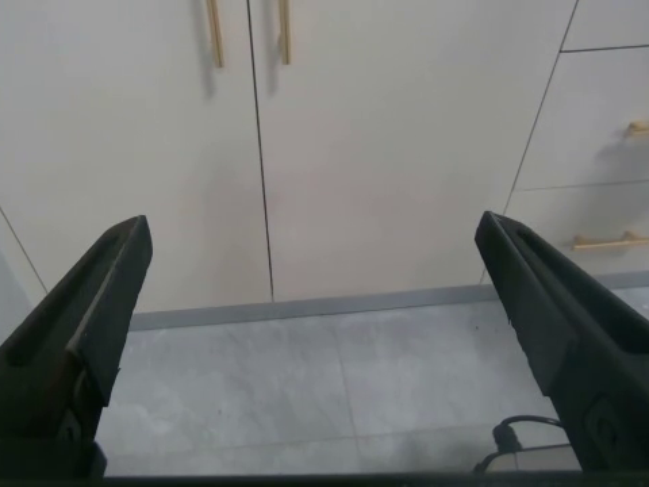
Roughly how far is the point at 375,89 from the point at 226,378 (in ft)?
2.028

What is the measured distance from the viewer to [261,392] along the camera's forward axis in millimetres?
868

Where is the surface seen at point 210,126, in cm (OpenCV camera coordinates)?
(-16.0, -16.4, 60.7)

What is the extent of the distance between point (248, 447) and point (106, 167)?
54.1cm

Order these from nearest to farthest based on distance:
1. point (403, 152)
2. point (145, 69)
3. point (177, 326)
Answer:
point (145, 69) < point (403, 152) < point (177, 326)

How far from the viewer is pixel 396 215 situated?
2.579ft

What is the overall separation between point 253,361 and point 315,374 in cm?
13.3

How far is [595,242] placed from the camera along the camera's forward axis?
3.034 ft

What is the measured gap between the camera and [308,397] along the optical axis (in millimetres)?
865

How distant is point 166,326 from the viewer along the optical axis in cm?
96.2

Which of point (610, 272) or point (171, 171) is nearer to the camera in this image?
point (171, 171)

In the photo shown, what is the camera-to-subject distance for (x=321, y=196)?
0.728 meters

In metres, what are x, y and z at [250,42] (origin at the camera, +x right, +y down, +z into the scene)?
(-0.092, -0.250, 0.543)

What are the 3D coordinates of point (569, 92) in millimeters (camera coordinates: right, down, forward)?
(360, -222, 682)

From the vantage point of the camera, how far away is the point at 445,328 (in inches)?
38.80

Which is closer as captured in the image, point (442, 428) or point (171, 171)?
point (171, 171)

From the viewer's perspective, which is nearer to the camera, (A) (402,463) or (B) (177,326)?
(A) (402,463)

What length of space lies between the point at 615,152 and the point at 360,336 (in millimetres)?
573

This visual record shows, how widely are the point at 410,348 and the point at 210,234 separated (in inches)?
19.30

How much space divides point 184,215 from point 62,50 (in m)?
0.286

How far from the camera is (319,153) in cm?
67.2

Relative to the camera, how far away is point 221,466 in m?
0.755

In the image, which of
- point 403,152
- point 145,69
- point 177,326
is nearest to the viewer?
point 145,69
